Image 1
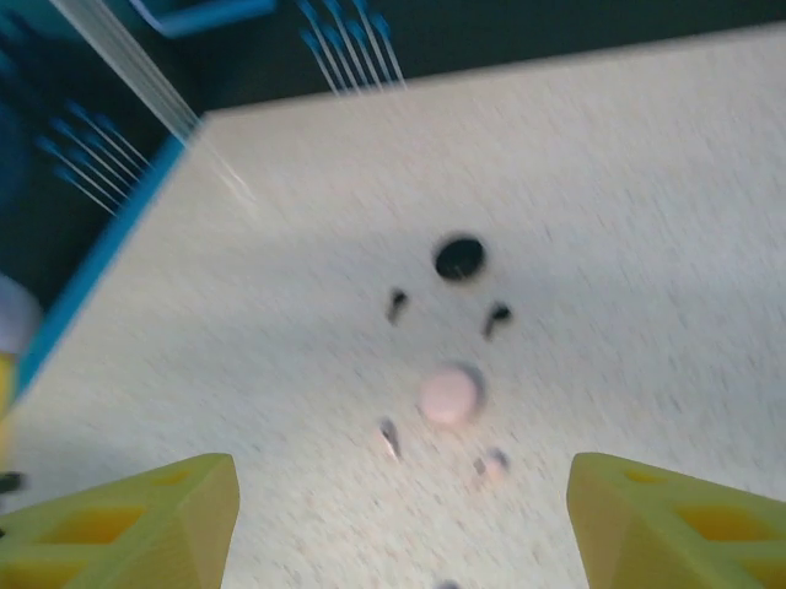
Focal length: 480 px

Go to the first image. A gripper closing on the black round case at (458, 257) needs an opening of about 5 centimeters.
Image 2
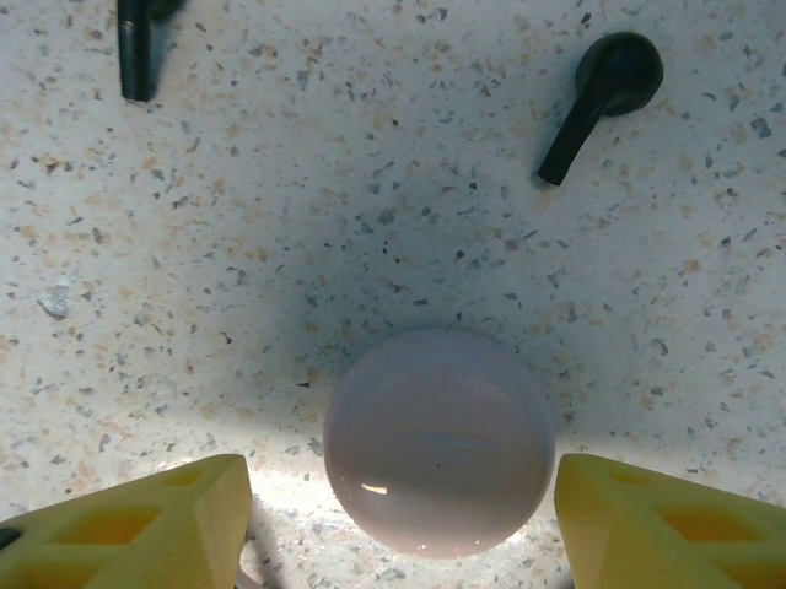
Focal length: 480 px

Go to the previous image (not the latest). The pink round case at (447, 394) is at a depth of 38 centimeters.
